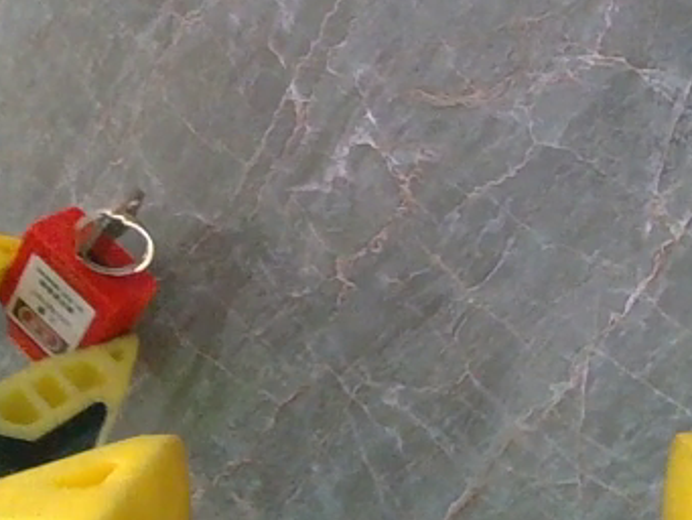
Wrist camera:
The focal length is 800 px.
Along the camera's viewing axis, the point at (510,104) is 0.195 m out.
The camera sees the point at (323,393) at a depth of 0.229 m.
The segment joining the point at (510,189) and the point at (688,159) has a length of 0.044 m.
